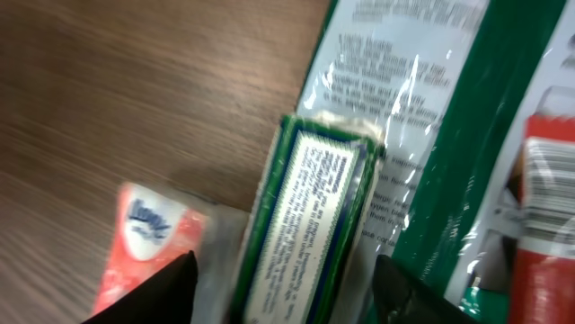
In a left-right flipped copy of this image, is the gripper to the right or left of the flat green package?
right
If you convert top-origin pixel y to y-up coordinates using y' = height - y, which has the larger y', the flat green package or the red tube?
the flat green package
Someone sees this photo directly on a screen. Which half, right or left, should they look at to find the orange Kleenex pack?
left
After mirroring the image left-to-right, on which side of the gripper, right or left, would the flat green package sit?
left
Suppose I rotate this shot 90° clockwise to make it portrait. Will the red tube sit lower or higher in the frame than the orange Kleenex pack?
lower
In a left-right flipped copy of this image, is the red tube to the right or left of the gripper?
left
